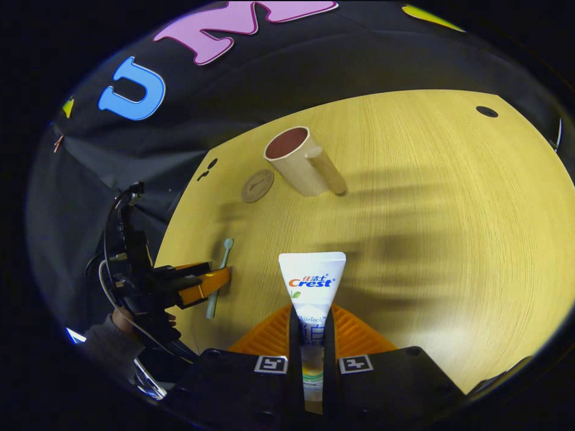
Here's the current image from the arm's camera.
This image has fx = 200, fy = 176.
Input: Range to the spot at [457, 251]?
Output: The spot at [457, 251] has a depth from the camera of 15 cm.
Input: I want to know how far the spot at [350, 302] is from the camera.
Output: From the viewpoint of this photo, the spot at [350, 302] is 20 cm away.
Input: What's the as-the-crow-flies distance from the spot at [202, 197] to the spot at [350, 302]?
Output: The distance from the spot at [202, 197] to the spot at [350, 302] is 53 cm.
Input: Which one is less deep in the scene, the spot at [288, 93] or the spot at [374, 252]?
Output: The spot at [288, 93] and the spot at [374, 252] differ in depth, and the closer of them is the spot at [374, 252].
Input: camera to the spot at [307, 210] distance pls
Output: The z-distance from the camera to the spot at [307, 210] is 30 cm.
